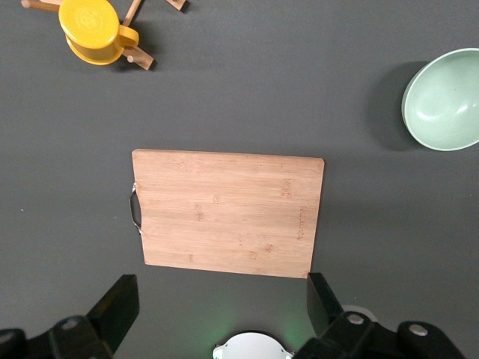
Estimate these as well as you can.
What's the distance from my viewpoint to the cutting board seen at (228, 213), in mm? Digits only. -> 529
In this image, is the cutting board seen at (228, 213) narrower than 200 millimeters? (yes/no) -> No
